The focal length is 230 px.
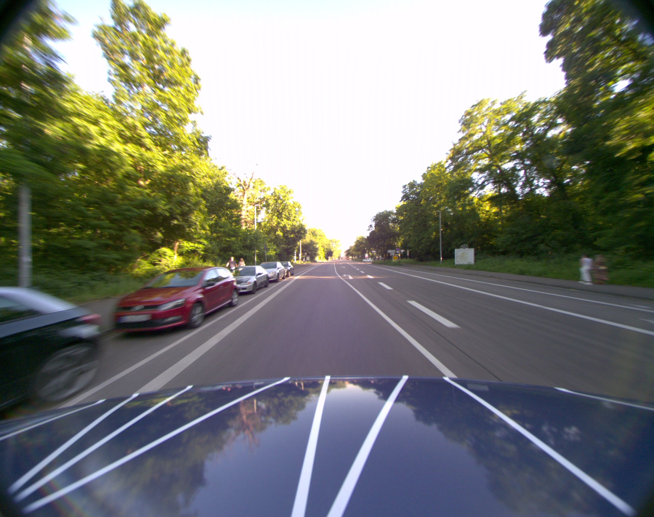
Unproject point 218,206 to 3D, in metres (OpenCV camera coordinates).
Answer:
(-12.40, -6.09, 25.87)

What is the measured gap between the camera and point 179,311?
198 inches

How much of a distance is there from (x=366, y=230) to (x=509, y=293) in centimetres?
4472

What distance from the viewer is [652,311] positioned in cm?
708

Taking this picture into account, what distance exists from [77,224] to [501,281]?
2350cm

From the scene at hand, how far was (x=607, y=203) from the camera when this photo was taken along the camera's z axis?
14.0 m

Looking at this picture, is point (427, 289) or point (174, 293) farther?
point (427, 289)

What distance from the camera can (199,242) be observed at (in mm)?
18425

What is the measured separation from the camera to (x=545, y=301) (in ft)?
28.3

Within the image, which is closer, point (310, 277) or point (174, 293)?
point (174, 293)

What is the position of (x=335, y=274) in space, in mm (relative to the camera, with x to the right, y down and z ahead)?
(779, 1323, 23283)

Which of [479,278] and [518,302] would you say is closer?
[518,302]

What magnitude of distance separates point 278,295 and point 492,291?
33.6ft

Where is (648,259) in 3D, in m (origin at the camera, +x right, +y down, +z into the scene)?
(19.80, -0.09, 14.19)

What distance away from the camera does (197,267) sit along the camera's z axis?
1841 cm

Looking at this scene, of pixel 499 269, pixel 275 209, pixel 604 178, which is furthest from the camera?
pixel 275 209

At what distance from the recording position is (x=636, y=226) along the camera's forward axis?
544 inches

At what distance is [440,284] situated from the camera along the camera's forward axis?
13.2m

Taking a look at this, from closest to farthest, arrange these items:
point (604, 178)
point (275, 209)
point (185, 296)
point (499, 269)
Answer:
point (185, 296)
point (604, 178)
point (499, 269)
point (275, 209)

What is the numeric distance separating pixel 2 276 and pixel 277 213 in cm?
4761

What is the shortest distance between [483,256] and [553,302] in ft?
82.0

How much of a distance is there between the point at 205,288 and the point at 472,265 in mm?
28361

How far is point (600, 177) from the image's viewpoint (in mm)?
14646
